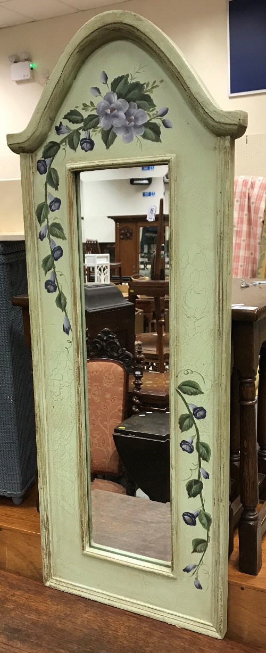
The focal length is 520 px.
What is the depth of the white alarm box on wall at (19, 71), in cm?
462.9
